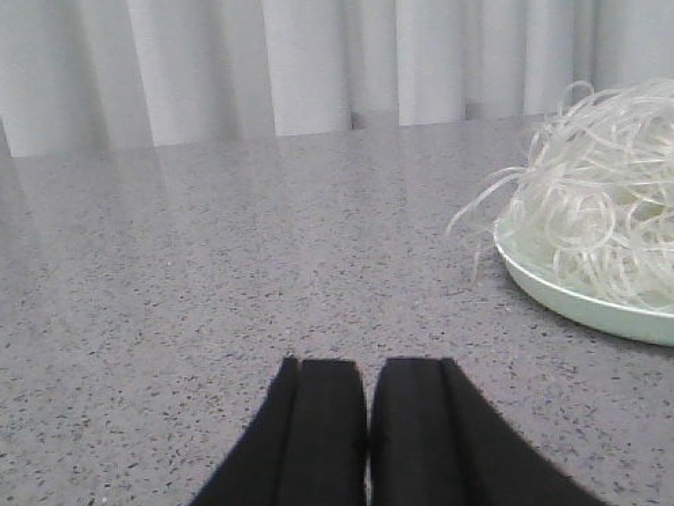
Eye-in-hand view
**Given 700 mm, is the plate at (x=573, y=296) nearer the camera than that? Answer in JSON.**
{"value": true}

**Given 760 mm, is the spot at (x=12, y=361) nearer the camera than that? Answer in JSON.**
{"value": true}

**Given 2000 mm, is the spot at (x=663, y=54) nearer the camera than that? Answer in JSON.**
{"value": true}

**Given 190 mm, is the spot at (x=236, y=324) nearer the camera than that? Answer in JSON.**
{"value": false}

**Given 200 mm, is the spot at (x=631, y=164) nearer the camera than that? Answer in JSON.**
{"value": false}

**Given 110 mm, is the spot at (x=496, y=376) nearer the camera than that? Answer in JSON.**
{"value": false}

